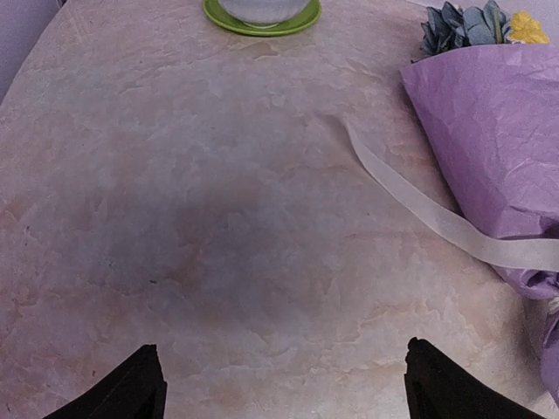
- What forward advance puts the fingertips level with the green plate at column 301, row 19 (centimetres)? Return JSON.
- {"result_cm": 32.7}
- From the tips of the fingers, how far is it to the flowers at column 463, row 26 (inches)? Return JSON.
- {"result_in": 11.8}
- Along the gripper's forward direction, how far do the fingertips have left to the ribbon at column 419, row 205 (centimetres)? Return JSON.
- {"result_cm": 17.8}
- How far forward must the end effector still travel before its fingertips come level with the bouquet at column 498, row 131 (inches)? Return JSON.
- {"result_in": 5.1}
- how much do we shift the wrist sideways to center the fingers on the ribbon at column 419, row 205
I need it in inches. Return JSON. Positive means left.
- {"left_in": -5.1}
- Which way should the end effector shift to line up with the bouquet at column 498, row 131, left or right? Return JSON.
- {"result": "right"}
